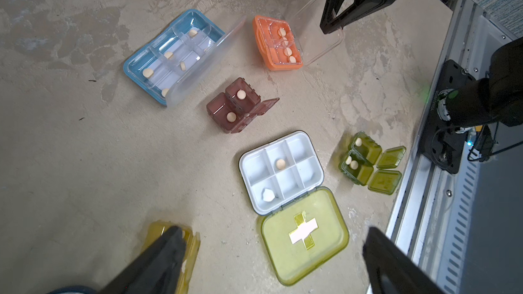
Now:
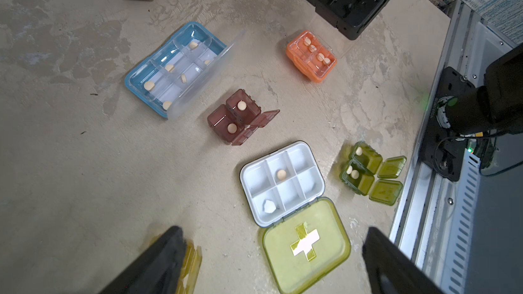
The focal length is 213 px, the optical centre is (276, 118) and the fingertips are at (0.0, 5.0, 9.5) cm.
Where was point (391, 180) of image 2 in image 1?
[390, 170]
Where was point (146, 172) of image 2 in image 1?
[145, 159]
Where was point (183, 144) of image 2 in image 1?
[182, 132]
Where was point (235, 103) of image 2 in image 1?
[234, 92]
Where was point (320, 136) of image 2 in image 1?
[320, 126]
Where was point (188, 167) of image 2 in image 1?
[187, 154]
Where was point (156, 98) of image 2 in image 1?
[155, 85]
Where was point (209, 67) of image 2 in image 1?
[207, 55]
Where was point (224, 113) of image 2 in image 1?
[223, 101]
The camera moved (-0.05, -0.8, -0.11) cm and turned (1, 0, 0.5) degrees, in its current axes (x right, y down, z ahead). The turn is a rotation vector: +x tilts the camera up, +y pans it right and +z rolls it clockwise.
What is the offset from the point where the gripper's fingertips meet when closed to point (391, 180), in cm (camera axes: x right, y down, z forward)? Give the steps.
Same point in image 1: (390, 170)
Lens distortion: small
Corrected for the turn = (390, 170) rotated by (-1, 0, -0.5) degrees = (391, 173)
Shift in y = 173 - 180 = -7 px, too small to triangulate
Depth ≈ 25.1 cm
Right of the camera ≈ 13.7 cm
Down from the camera ≈ 7.0 cm
From the fingertips = (right, down, depth) - fingertips = (13.7, 7.0, 25.1) - (0.0, 5.0, 9.5) = (13.7, 2.0, 15.6) cm
Between the fingers? no
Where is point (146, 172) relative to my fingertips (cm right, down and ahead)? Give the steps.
Same point in image 1: (145, 159)
Lens distortion: small
Corrected for the turn = (145, 159) rotated by (-1, 0, -0.5) degrees = (145, 164)
Shift in y = 164 - 172 = -8 px, too small to triangulate
Depth ≈ 22.1 cm
Right of the camera ≈ -13.4 cm
Down from the camera ≈ 5.4 cm
From the fingertips = (right, down, depth) - fingertips = (-13.4, 5.4, 22.1) - (0.0, 5.0, 9.5) = (-13.4, 0.4, 12.6) cm
Between the fingers? no
